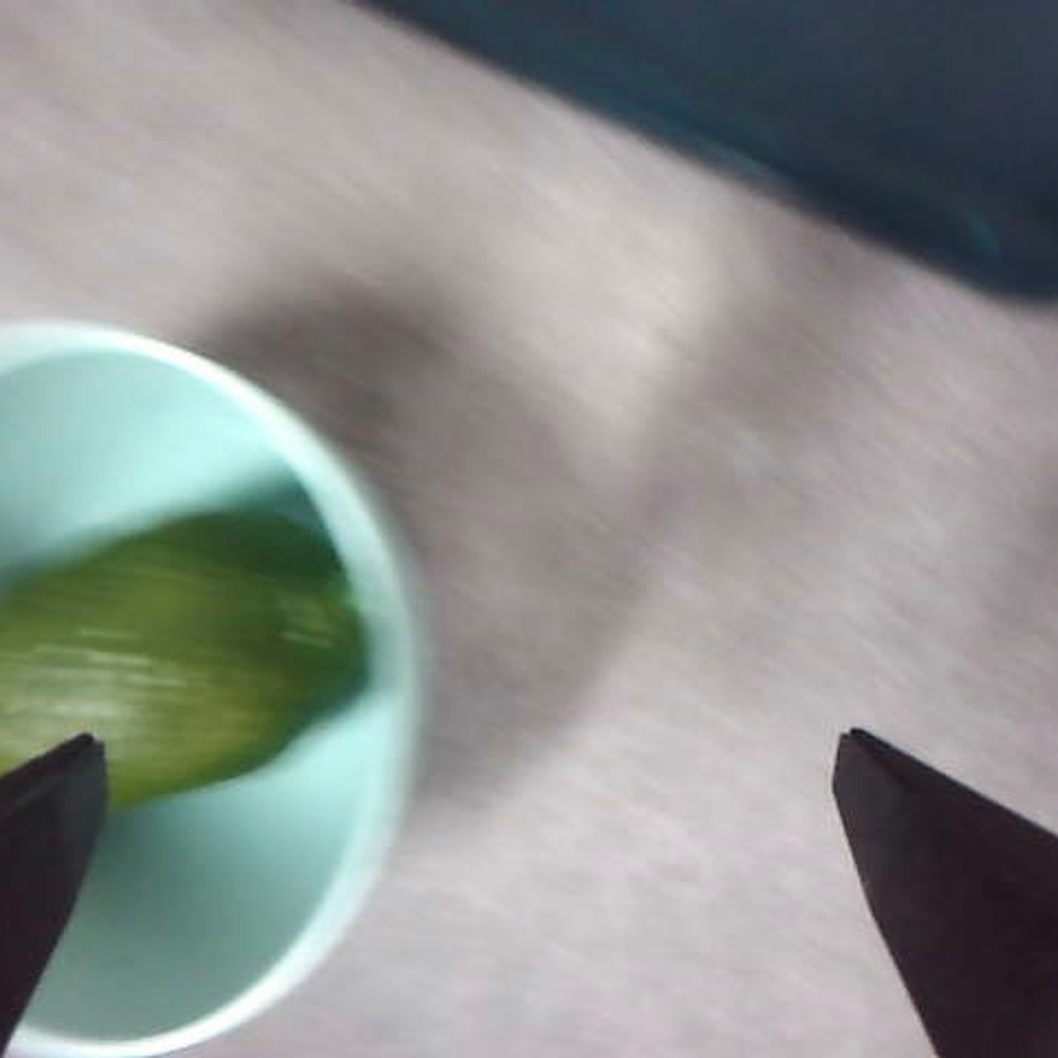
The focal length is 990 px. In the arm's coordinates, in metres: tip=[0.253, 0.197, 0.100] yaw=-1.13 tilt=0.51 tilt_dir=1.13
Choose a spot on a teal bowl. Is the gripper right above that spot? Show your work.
Teal bowl: pixel (27, 441)
Going straight down, the gripper lands at: (603, 682)
Error right in the picture ≈ -0.103 m
Error up in the picture ≈ 0.045 m
Picture right, in the arm's axes = (cos(yaw), sin(yaw)) = (cos(-1.13), sin(-1.13)) = (0.427, -0.904)
Picture up, in the arm's axes = (-sin(yaw), cos(yaw)) = (0.904, 0.427)
Move = error right * picture right + error up * picture up = -0.103 * (0.427, -0.904) + 0.045 * (0.904, 0.427) = (-0.003, 0.112) m
New position = tip + move = (0.253, 0.197) + (-0.003, 0.112) = (0.250, 0.309) m
Length of the move = sqrt((-0.003)^2 + 0.112^2) = 0.112 m
Lined up (within 0.02 m)? 0.112 >= 0.02, so no
